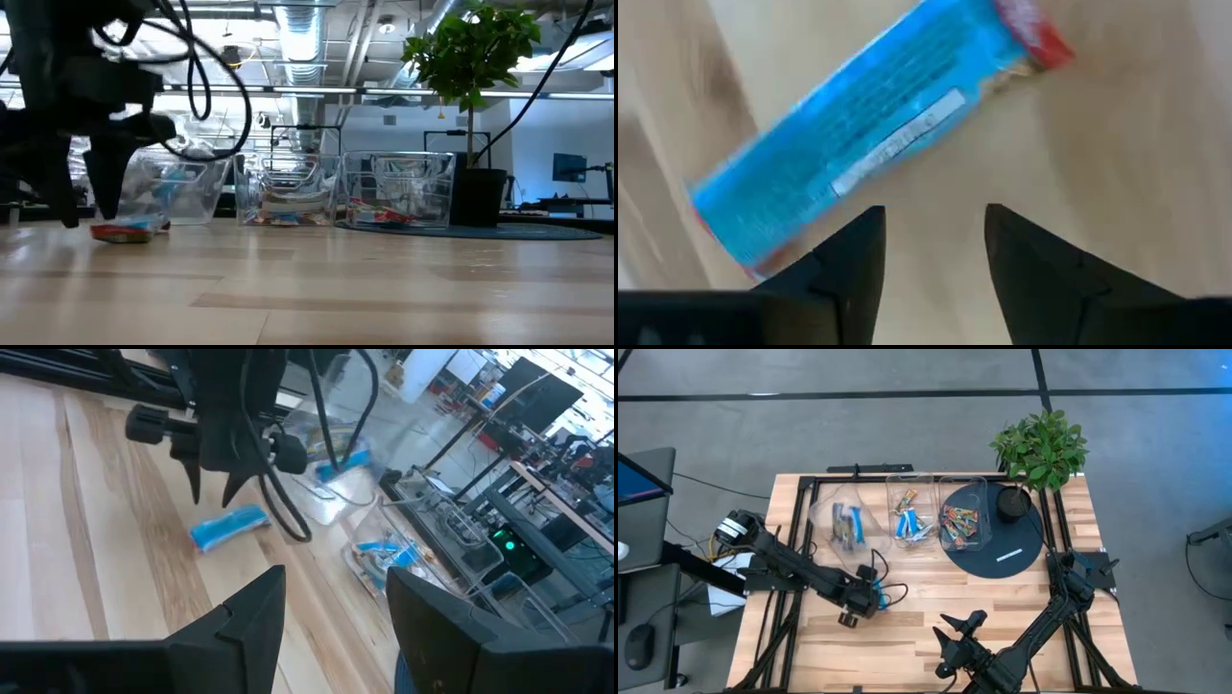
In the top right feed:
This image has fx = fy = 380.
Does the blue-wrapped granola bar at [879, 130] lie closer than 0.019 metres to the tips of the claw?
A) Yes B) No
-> B)
